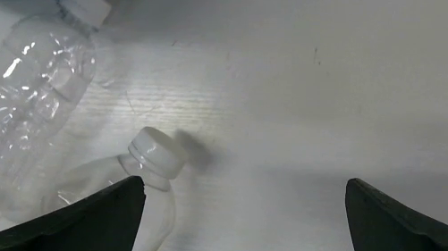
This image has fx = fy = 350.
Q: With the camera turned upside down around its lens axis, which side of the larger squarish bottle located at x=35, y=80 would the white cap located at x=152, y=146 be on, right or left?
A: Left.
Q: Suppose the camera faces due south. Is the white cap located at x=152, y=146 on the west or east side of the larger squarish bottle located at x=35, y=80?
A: West.
